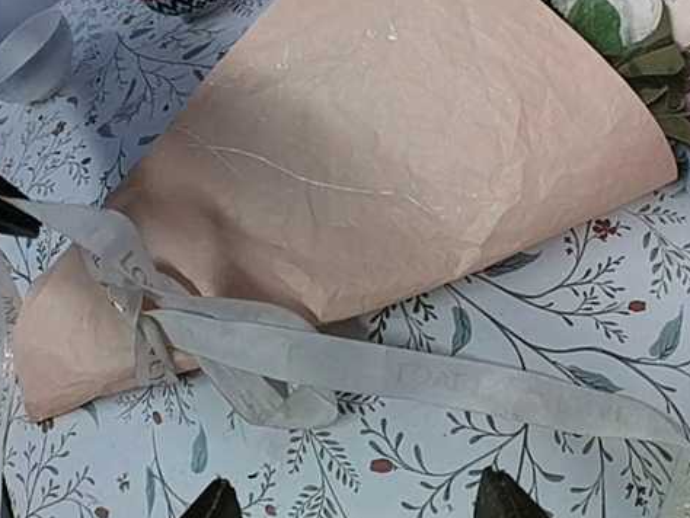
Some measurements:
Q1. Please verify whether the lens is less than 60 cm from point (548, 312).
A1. yep

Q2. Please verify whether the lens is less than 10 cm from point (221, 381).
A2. nope

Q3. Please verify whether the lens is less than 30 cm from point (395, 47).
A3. yep

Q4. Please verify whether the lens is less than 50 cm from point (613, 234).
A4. yep

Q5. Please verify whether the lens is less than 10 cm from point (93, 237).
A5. nope

